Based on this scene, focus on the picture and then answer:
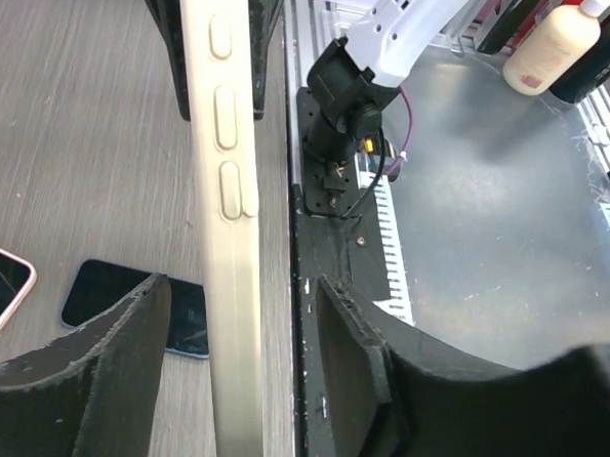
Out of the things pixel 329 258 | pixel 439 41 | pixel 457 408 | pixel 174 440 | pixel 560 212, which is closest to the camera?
pixel 457 408

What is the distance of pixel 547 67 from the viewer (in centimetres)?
71.8

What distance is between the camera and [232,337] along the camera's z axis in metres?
0.097

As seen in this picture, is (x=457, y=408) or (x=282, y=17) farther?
(x=282, y=17)

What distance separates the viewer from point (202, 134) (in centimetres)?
8.3

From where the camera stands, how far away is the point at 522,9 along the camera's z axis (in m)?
0.728

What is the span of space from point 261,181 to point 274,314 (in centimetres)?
16.3

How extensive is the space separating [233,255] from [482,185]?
607 millimetres

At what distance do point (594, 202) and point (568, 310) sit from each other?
20.5cm

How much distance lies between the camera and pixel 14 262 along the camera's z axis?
1.262 ft

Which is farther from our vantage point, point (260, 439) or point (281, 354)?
point (281, 354)

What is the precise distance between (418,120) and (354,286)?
298 mm

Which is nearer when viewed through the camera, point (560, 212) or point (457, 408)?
point (457, 408)

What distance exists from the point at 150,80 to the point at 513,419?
0.589 meters

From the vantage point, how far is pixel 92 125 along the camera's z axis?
493 millimetres

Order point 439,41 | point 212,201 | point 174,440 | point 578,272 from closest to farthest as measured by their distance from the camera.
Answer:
point 212,201, point 174,440, point 578,272, point 439,41

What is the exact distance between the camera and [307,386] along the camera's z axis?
0.432 m

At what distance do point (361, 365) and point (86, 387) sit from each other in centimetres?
4.9

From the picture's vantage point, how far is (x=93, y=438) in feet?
0.213

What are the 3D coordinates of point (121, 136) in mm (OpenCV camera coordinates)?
(-216, -108, 498)

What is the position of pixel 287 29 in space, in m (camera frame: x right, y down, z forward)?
(-0.028, -0.304, 0.674)

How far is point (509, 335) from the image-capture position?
0.532m

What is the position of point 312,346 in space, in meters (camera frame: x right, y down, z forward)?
(0.006, 0.121, 0.455)
